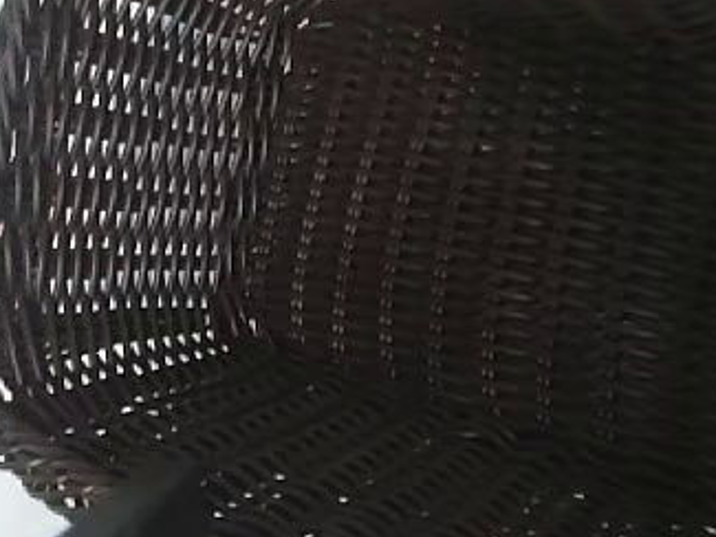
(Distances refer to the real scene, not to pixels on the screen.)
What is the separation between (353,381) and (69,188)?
11.0cm

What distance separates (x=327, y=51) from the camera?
1.299 feet

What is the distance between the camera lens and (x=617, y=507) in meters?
0.30

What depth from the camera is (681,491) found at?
29.5 centimetres

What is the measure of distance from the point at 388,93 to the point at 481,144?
43 mm

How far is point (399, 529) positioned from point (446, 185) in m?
0.11

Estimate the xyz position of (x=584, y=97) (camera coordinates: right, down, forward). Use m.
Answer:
(0.067, -0.051, 0.329)

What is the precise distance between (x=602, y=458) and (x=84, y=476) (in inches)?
5.68

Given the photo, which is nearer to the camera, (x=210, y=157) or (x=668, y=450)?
(x=668, y=450)

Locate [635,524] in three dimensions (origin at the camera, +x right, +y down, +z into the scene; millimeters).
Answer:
(72, 67, 289)

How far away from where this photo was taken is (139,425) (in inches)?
13.99

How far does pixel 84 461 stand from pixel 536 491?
0.13 m

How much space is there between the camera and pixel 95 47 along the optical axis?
37.3 cm

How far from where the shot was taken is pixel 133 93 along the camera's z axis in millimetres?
382

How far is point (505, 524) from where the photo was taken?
290 millimetres

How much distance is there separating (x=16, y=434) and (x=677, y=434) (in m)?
0.19

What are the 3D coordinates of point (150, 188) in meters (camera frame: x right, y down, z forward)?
(-0.069, -0.027, 0.391)

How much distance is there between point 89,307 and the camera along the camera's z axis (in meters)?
0.38

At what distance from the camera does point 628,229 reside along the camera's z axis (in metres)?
0.31
